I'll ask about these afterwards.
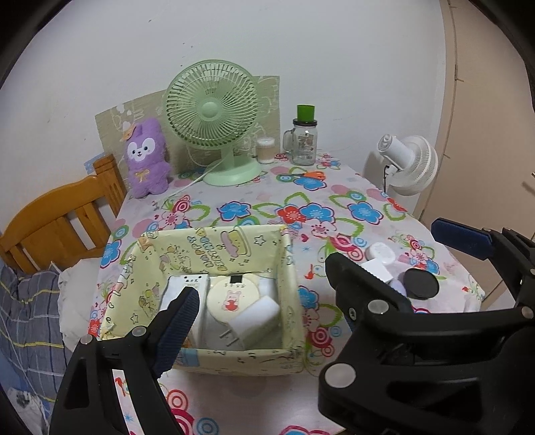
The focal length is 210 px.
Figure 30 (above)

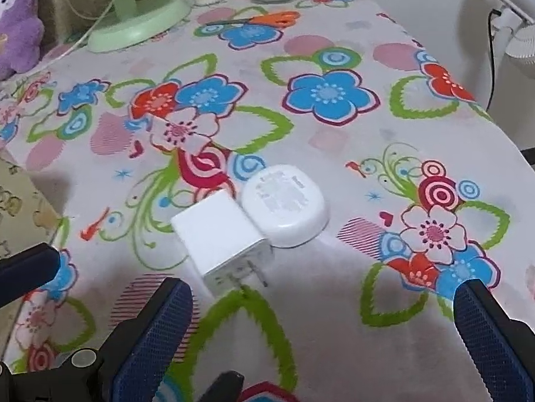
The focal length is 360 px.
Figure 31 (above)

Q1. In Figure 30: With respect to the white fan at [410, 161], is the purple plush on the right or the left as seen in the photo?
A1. Left

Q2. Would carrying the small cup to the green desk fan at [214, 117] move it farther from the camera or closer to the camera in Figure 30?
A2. Closer

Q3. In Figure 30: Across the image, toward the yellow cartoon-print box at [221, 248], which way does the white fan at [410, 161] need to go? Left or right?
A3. Left

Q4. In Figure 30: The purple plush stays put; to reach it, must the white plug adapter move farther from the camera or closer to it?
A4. Farther

